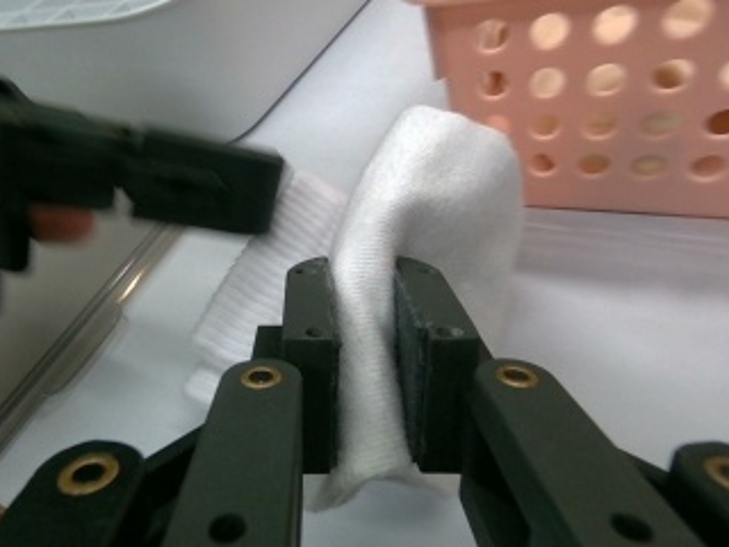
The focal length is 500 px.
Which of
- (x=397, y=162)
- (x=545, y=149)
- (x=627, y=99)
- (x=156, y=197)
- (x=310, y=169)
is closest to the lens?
(x=397, y=162)

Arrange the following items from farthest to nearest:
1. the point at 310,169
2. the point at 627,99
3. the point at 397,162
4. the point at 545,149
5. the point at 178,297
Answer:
the point at 310,169, the point at 178,297, the point at 545,149, the point at 627,99, the point at 397,162

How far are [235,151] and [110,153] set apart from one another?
0.099ft

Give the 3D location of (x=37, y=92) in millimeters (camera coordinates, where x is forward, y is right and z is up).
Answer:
(282, -199, 110)

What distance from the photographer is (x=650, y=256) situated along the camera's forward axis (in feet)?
0.54

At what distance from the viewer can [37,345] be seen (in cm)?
19.5

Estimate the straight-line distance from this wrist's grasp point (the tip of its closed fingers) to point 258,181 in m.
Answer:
0.04

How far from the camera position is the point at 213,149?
0.397 ft

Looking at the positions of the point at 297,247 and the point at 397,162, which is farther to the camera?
the point at 297,247

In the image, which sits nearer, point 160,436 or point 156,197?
point 156,197

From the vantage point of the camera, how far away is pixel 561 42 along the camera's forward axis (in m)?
0.14

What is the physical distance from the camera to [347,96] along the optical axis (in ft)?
0.90

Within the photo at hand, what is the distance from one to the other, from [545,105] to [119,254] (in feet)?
0.61

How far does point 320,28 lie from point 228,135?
0.318 feet

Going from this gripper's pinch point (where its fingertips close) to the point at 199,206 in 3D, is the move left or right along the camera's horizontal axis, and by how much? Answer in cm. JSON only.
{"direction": "left", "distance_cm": 4.1}

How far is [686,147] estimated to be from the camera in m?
0.15

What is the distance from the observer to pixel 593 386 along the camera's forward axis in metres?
0.14

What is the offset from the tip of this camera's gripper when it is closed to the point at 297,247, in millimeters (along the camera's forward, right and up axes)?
(7, -15, 13)

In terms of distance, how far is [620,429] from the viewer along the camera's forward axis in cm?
13.3

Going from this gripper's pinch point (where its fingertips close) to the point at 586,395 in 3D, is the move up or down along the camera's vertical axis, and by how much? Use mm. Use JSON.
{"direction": "down", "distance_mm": 27}

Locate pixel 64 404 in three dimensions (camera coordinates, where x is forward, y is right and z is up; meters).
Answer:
(0.175, -0.112, -0.049)

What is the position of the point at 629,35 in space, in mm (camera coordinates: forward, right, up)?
(130, 66, 60)

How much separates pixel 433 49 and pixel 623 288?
0.09 m

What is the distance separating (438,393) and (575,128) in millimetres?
117

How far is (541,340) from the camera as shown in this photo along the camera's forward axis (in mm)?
154

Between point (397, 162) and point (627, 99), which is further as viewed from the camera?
point (627, 99)

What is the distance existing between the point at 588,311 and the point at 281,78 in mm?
208
